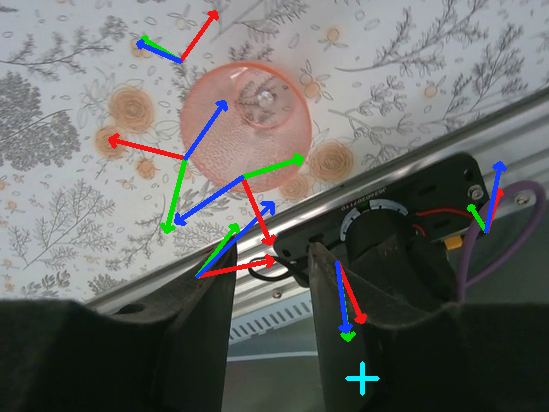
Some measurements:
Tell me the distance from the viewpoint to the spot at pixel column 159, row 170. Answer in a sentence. The estimated depth of the spot at pixel column 159, row 170 from the camera is 32 cm.
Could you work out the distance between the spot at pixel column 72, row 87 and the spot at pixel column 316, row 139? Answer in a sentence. Measured point to point, the spot at pixel column 72, row 87 and the spot at pixel column 316, row 139 are 21 cm apart.
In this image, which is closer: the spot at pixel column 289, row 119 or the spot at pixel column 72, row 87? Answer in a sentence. In the comparison between the spot at pixel column 289, row 119 and the spot at pixel column 72, row 87, the closer to the camera is the spot at pixel column 289, row 119.
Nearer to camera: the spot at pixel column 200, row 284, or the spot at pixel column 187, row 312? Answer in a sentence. Measured from the camera, the closer of the spot at pixel column 200, row 284 and the spot at pixel column 187, row 312 is the spot at pixel column 187, row 312.
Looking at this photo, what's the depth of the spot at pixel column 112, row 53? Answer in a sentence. The spot at pixel column 112, row 53 is at a depth of 27 cm.
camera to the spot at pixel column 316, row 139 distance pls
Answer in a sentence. The z-distance from the camera to the spot at pixel column 316, row 139 is 29 cm.
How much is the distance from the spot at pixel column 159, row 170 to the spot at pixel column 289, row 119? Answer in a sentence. Measured point to point, the spot at pixel column 159, row 170 and the spot at pixel column 289, row 119 are 18 cm apart.
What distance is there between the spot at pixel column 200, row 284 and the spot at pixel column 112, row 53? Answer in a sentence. From the spot at pixel column 200, row 284 to the spot at pixel column 112, row 53 it is 26 cm.
